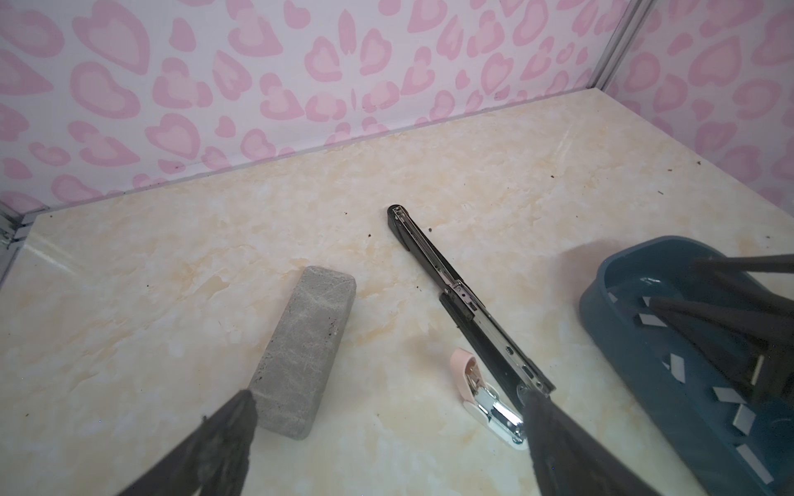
Gust hitting the blue tray at pixel 649,269 on its centre-facing side: would it move right or left in the photo?

Right

Splitting the image down the middle and listing items per half, on which half's list, right or left, does the blue tray at pixel 649,269 appear?

Right

